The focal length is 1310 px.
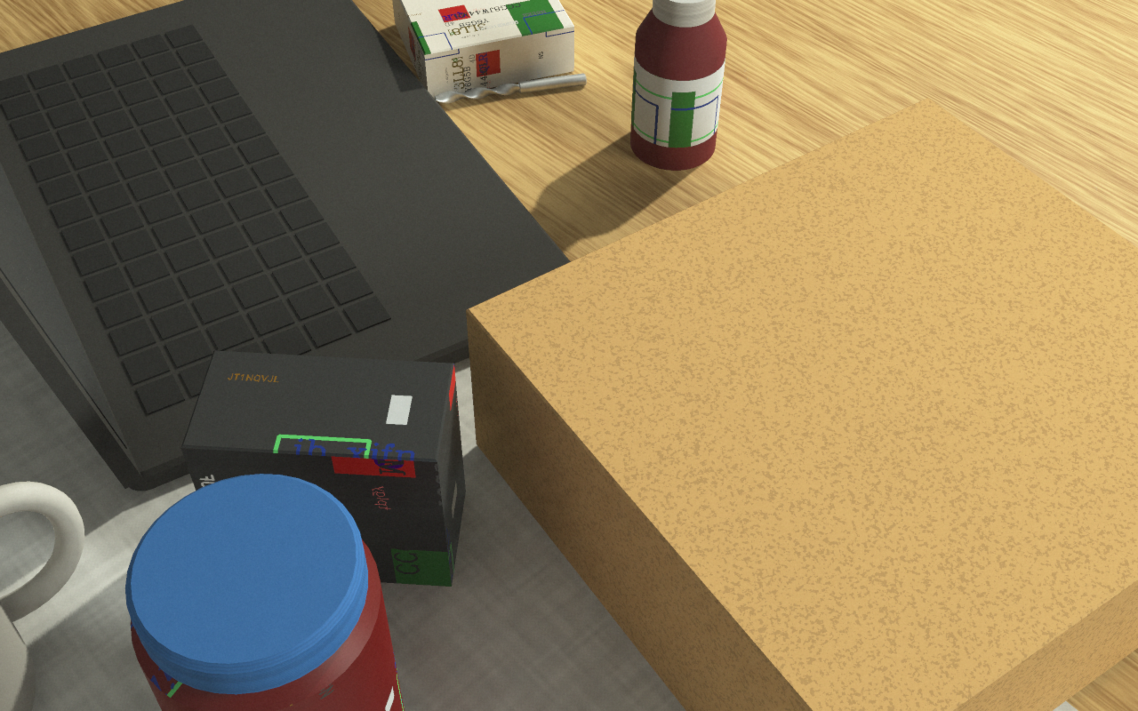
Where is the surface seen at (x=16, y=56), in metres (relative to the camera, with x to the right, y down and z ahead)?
(-0.302, -0.163, 0.714)

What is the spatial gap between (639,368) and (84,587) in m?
0.230

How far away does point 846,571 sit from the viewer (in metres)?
0.412

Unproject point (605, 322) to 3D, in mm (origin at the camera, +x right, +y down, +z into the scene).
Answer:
(14, -12, 484)

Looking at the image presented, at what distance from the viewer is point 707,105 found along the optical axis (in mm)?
649

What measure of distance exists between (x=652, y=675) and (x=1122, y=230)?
34.4cm

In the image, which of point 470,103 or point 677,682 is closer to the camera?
point 677,682

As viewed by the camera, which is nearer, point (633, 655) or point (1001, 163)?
point (633, 655)

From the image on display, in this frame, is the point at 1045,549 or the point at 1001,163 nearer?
the point at 1045,549

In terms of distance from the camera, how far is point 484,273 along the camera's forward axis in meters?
0.602

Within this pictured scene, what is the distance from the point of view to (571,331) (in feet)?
1.579

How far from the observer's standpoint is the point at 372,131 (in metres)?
0.672

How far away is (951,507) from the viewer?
0.429 m

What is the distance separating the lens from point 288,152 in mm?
660

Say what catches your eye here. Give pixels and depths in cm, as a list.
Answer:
- jar (260,603): 35.7 cm

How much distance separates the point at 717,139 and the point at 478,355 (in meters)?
0.251

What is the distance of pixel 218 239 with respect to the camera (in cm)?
61.5

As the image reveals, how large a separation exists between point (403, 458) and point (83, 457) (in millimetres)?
177
